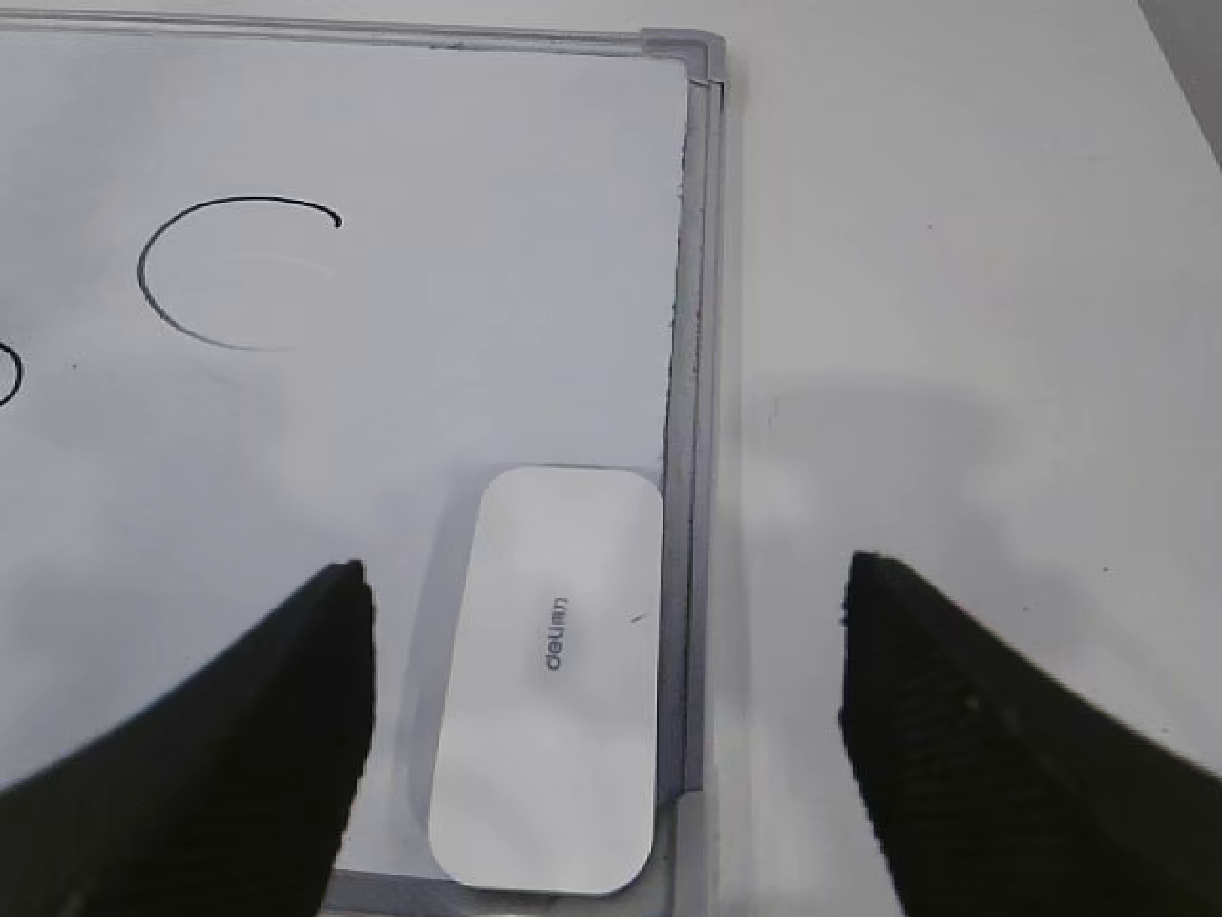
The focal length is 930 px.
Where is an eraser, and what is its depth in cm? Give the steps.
Position in the image: (550, 677)
Edges: (448, 673), (656, 686)
Apparent size = √((656 - 448)² + (686 - 673)²) = 208 px
Physical size ≈ 6.1 cm
Distance = focal length · physical size / apparent size = 930 · 6.1 / 208 = 27.3 cm
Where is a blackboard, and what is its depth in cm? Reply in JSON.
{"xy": [692, 344], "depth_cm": 39.4}
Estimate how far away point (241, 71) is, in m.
0.51
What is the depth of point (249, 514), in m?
0.34
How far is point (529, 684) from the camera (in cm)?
27.1
